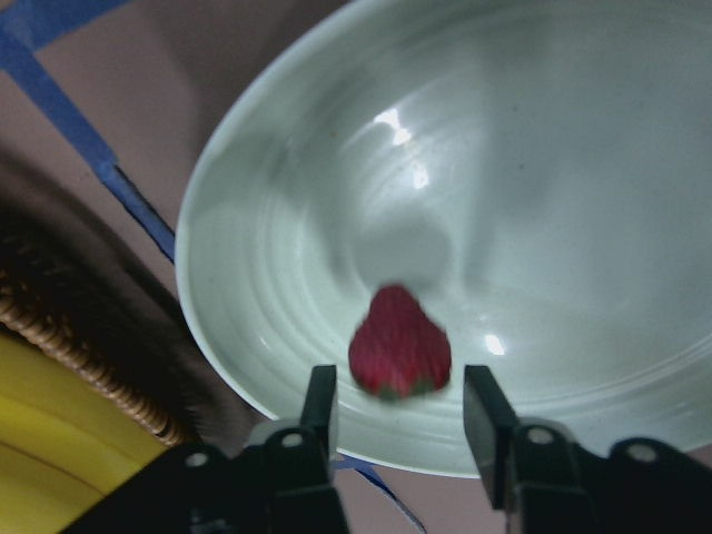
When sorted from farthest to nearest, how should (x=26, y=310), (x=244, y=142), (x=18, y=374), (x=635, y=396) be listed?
1. (x=635, y=396)
2. (x=18, y=374)
3. (x=26, y=310)
4. (x=244, y=142)

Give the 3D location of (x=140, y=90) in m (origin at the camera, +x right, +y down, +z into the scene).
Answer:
(-0.054, -0.043, 0.126)

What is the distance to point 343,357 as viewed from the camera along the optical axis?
187 mm

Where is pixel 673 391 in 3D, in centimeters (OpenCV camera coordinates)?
(11.2, 4.5, 18.8)

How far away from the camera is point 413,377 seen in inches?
5.55

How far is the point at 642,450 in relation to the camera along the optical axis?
102 millimetres

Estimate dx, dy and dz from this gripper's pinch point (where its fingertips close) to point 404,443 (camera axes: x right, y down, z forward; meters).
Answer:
(0.005, 0.034, 0.054)

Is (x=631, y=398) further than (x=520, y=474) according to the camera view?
Yes

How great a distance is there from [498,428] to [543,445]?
0.040ft

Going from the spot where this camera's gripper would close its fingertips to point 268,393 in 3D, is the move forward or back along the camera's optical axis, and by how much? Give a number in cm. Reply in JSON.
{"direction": "forward", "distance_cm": 2.6}

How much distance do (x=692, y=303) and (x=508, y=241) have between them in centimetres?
6.5

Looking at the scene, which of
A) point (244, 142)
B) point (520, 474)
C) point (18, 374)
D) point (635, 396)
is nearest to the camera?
point (520, 474)

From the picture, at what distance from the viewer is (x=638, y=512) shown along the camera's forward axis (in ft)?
0.32

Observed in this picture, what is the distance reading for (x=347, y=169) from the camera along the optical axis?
13.1cm

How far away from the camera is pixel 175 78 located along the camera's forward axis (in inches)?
4.86

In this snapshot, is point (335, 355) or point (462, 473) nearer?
point (335, 355)

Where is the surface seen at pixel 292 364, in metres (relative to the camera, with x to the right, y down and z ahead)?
(-0.025, 0.035, 0.183)

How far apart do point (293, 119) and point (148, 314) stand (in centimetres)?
11.0

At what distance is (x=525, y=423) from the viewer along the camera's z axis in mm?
116

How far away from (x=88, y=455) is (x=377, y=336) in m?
0.11

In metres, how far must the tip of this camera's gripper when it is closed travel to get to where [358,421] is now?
0.05

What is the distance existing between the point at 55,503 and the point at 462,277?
0.15 metres

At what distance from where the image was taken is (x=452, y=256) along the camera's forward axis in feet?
0.50

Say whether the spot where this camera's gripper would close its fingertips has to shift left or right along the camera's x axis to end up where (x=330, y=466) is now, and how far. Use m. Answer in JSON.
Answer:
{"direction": "left", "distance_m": 0.019}

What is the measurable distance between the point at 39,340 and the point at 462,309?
0.404ft

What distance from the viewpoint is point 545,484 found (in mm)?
87

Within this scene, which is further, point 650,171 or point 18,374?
point 18,374
